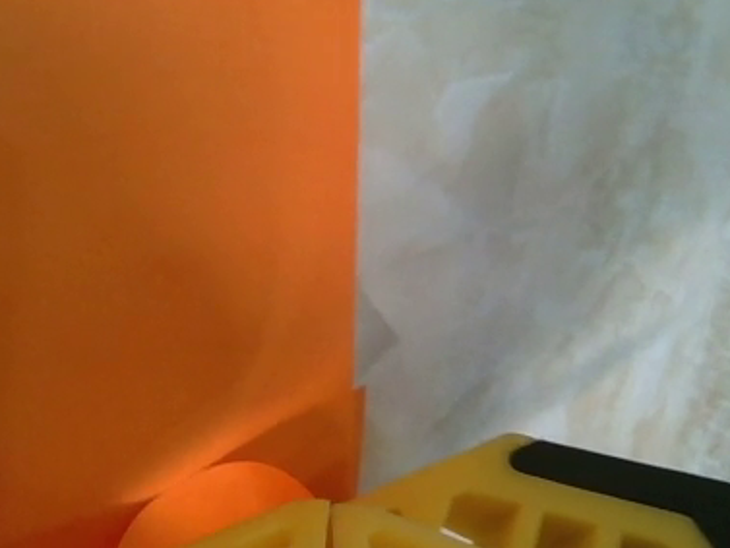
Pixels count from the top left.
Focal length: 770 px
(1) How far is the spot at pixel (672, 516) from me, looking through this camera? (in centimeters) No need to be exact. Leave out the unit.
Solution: 9
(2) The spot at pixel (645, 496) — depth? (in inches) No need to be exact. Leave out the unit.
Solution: 4
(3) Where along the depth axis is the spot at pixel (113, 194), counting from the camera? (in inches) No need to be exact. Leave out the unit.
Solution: 3
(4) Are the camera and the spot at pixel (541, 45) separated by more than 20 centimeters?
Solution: no
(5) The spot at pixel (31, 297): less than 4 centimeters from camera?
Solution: no
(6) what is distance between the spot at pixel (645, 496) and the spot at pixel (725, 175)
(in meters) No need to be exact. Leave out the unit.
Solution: 0.19
